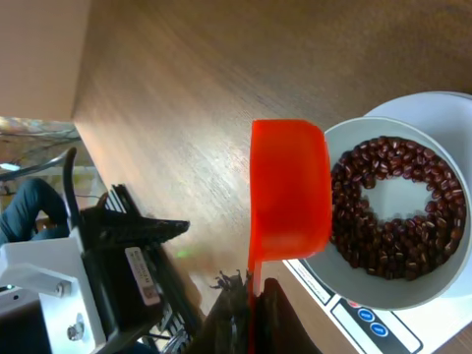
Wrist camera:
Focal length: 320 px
tool tip to the white bowl at (397, 197), distance please 6.5 inches.
